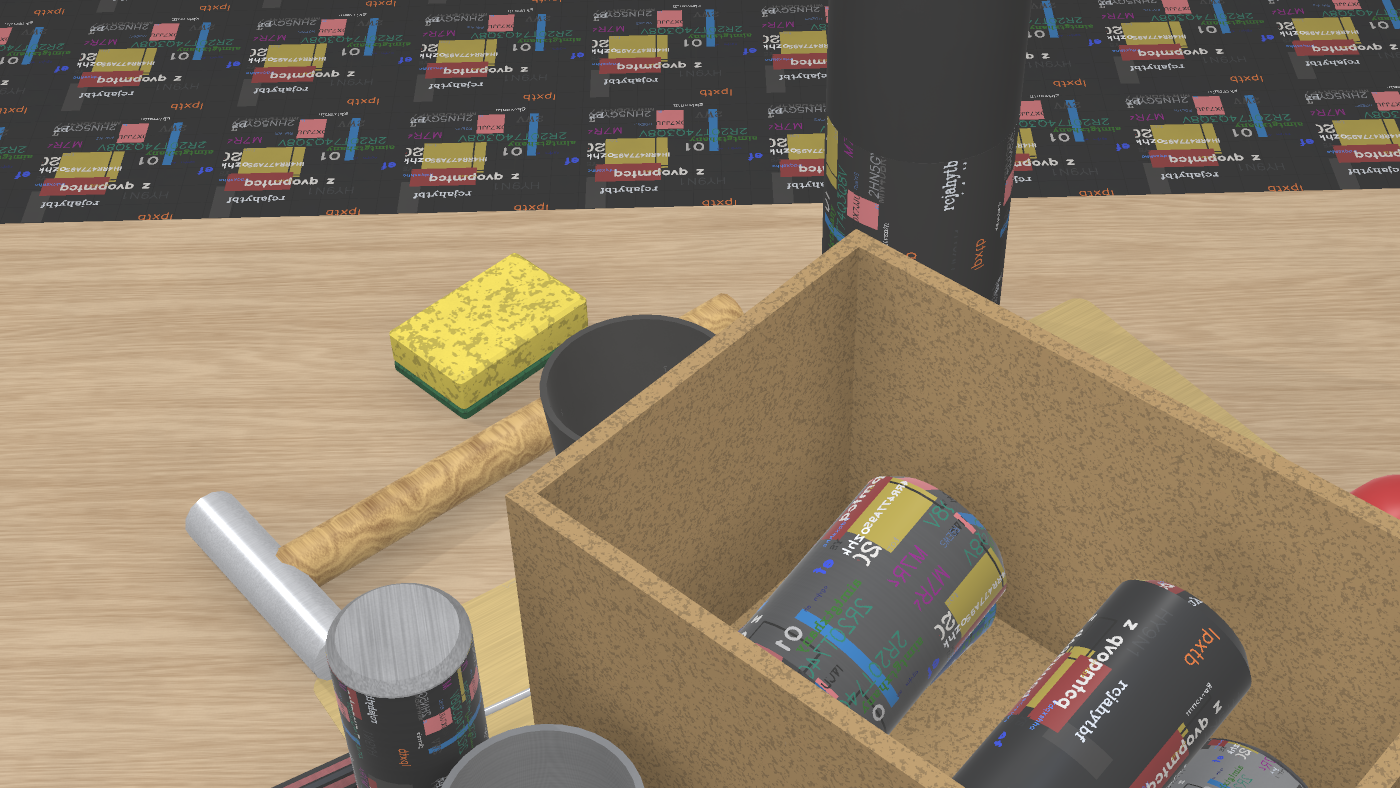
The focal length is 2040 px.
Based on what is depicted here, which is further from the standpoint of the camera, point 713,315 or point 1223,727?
point 713,315

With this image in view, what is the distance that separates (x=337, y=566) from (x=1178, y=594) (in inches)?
15.04

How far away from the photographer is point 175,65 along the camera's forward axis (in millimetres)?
2724

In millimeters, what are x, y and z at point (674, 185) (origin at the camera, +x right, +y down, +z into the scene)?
(-31, -257, 2514)

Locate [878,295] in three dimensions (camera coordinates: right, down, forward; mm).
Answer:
(74, -41, 840)

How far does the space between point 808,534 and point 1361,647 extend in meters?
0.260

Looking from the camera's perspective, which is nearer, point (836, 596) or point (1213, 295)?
point (836, 596)

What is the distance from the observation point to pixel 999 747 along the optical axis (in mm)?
725

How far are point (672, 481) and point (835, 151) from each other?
0.199 meters

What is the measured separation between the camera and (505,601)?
0.922 metres

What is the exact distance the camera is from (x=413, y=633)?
0.737m

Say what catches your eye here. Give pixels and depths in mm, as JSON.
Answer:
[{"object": "sponge", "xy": [487, 334], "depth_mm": 1013}]

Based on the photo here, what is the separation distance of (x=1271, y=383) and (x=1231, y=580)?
25.5 centimetres

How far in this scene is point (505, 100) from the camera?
2.650m

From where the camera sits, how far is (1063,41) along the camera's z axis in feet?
8.919

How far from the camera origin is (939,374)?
0.841m

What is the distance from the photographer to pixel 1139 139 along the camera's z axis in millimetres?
2560
